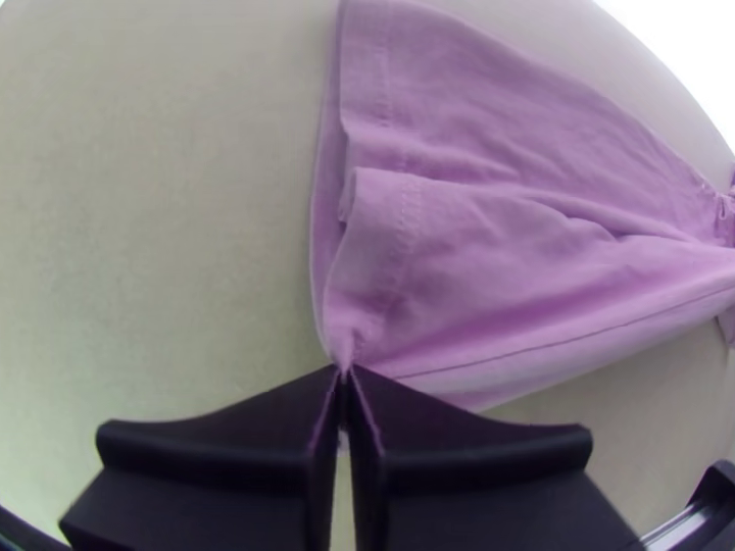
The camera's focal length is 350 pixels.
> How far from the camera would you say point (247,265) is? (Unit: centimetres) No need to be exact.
Approximately 14 centimetres.
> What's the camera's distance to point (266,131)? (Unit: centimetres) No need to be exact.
Approximately 14 centimetres.
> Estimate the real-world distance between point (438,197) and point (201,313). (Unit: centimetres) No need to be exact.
Approximately 11 centimetres.
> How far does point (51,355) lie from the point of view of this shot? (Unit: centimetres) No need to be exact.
Approximately 11 centimetres.
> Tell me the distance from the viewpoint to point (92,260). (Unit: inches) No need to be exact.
Approximately 5 inches.
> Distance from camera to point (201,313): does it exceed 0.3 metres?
No.
